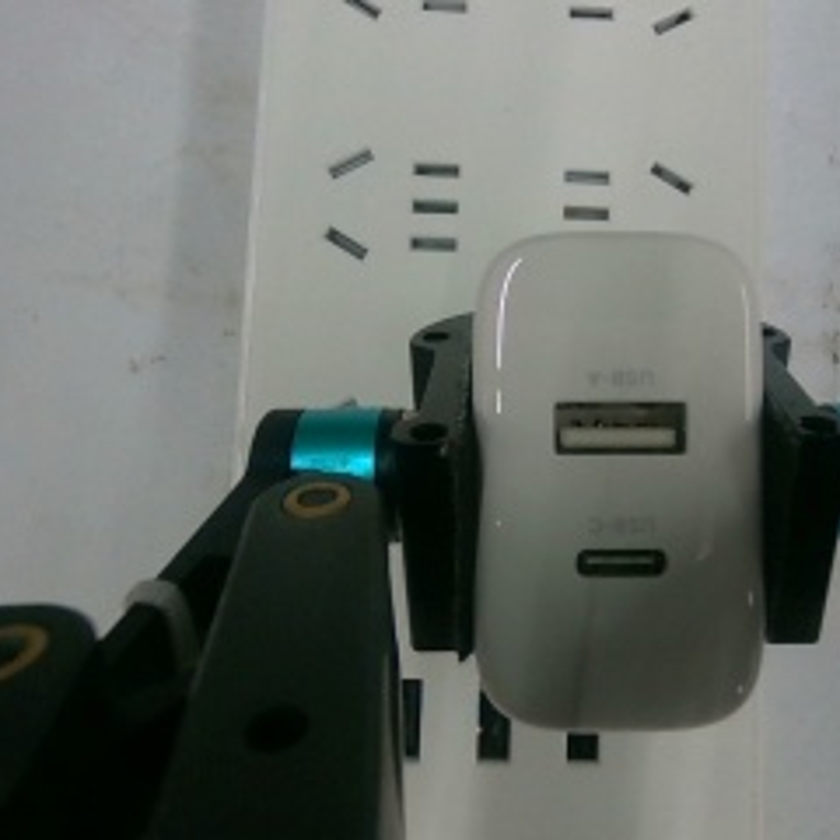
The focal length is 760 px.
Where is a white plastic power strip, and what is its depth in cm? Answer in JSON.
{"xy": [477, 124], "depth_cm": 12.8}
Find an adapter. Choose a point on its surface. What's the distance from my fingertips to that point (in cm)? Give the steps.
Where the fingertips would meet: pixel (592, 463), depth ≈ 11.2 cm
Adapter: pixel (617, 393), depth ≈ 9.0 cm
Forward = object depth − fingertip depth = 9.0 − 11.2 = -2.2 cm
Right of the fingertips ≈ 0.1 cm
Down from the fingertips ≈ -0.9 cm
Distance = √(forward² + right² + down²) = √((-2.2)² + 0.1² + (-0.9)²) = 2.4 cm
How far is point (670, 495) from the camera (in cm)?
9.0
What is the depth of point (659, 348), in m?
0.091
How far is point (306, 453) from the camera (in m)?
0.090
